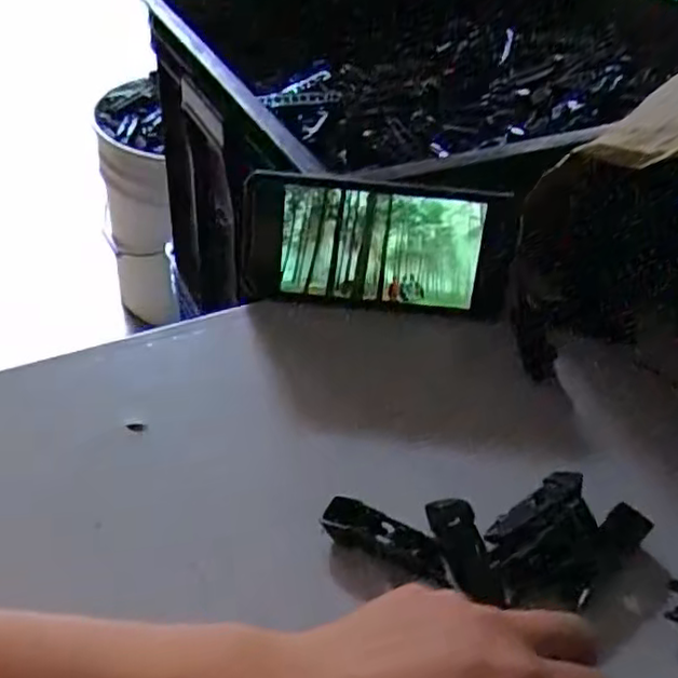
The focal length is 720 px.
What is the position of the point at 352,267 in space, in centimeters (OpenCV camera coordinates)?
(0.9, -4.6, 46.1)

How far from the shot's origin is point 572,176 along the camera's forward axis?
1.432ft

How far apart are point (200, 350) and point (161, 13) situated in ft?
1.321

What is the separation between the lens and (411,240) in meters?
0.452

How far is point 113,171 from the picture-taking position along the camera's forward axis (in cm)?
109.7

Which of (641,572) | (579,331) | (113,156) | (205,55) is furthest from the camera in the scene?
(113,156)

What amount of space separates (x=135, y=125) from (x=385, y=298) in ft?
2.487

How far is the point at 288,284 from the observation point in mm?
471

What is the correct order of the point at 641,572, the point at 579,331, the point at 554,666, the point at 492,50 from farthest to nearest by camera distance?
the point at 492,50
the point at 579,331
the point at 641,572
the point at 554,666

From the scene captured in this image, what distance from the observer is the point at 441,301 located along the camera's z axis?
46.9cm

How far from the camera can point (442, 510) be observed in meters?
0.347

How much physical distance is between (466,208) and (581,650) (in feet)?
0.871

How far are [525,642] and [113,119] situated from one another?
1016mm

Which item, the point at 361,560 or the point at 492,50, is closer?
the point at 361,560

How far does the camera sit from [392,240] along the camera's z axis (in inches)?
17.80

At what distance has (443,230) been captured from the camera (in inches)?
17.61

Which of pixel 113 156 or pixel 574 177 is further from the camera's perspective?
pixel 113 156

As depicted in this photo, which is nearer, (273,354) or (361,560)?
(361,560)

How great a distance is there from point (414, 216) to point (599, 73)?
0.365 metres

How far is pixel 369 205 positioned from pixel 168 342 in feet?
0.485

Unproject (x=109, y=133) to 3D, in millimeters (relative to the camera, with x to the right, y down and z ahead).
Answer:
(-342, -306, 1078)

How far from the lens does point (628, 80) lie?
0.691 meters

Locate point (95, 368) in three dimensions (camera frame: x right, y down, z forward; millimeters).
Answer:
(-142, 17, 421)
